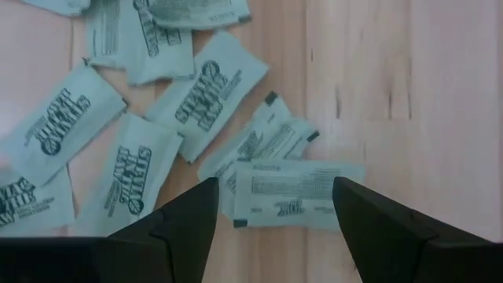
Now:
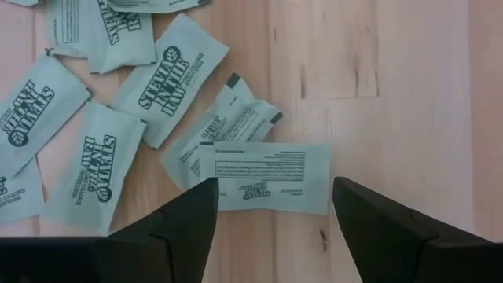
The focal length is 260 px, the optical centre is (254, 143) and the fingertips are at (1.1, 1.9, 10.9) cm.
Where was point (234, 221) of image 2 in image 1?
[267, 238]
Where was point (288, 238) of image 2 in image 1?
[320, 256]
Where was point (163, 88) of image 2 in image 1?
[201, 102]
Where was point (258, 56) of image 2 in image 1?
[295, 76]
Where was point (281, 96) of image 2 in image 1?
[317, 115]
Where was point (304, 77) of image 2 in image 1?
[339, 97]
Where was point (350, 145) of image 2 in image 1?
[383, 165]
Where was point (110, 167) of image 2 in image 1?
[144, 179]
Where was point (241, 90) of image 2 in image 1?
[279, 108]
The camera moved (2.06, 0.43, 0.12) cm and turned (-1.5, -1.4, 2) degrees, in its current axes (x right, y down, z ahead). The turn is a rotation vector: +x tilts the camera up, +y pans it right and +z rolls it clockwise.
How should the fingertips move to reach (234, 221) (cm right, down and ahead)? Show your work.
Same point in image 1: (267, 238)
Lens distortion: small
Without the rotation = (267, 238) rotated by (1.5, 1.4, -2) degrees = (276, 230)
Disparity in x = 276 - 234 = 42 px
Pixels from centre = 276 - 254 = 22 px
Depth = (focal length · move right - pixels from centre · move ahead) / disparity = (260 · 2.06 - 22 · 0.12) / 42 = (535.6 - 2.64) / 42 = 532.96 / 42 = 12.7 cm
Right of the camera = (x - centre x) · depth / focal length = (234 - 254) · 12.7 / 260 = -1.0 cm
Down from the camera = (y - centre y) · depth / focal length = (221 - 143) · 12.7 / 260 = 3.8 cm
Offset = (right, down, depth) - fingertips = (-1.0, 3.8, 12.7) - (1.1, 1.9, 10.9) = (-2.1, 1.9, 1.8) cm
Between the fingers? no
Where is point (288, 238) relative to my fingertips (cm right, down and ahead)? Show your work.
Same point in image 1: (320, 256)
Lens distortion: small
Without the rotation = (320, 256) rotated by (1.5, 1.4, -2) degrees = (330, 246)
Disparity in x = 330 - 288 = 42 px
Pixels from centre = 330 - 254 = 76 px
Depth = (focal length · move right - pixels from centre · move ahead) / disparity = (260 · 2.06 - 76 · 0.12) / 42 = (535.6 - 9.12) / 42 = 526.48 / 42 = 12.5 cm
Right of the camera = (x - centre x) · depth / focal length = (288 - 254) · 12.5 / 260 = 1.6 cm
Down from the camera = (y - centre y) · depth / focal length = (238 - 143) · 12.5 / 260 = 4.6 cm
Offset = (right, down, depth) - fingertips = (1.6, 4.6, 12.5) - (1.1, 1.9, 10.9) = (0.5, 2.7, 1.6) cm
Between the fingers? no
